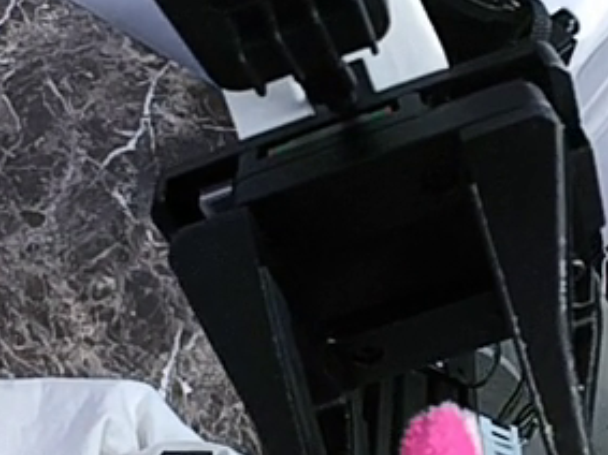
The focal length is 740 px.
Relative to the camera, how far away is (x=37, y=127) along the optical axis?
54.8 cm

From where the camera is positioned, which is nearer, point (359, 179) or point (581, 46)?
point (359, 179)

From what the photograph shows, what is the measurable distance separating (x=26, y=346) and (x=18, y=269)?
0.191 feet

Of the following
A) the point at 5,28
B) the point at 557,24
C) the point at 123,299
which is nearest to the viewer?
the point at 557,24

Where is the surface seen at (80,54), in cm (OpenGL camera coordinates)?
(-20.7, 15.3, -64.4)

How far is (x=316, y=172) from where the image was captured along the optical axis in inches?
5.98

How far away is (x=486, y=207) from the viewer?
0.434ft

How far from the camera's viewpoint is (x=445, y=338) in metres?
0.17

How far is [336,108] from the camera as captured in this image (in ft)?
0.54

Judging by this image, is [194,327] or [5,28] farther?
[5,28]

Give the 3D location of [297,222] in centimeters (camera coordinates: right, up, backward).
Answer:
(-0.1, 0.1, -15.8)

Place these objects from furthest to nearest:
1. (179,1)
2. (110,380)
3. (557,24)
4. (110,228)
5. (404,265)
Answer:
(110,228), (110,380), (557,24), (404,265), (179,1)

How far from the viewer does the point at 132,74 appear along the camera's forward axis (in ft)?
2.19

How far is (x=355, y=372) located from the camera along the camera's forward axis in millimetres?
179

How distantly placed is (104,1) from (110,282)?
1.345 feet

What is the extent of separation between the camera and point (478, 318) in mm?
172

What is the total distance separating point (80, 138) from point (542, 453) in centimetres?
44.8

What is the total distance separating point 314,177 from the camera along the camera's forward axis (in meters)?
0.15

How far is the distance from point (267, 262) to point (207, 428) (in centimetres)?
31.2

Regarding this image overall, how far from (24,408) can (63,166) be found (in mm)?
219

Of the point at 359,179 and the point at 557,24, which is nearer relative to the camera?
the point at 359,179

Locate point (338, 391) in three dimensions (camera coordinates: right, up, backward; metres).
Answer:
(0.008, -0.038, -0.171)

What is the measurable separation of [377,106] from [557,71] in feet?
0.14
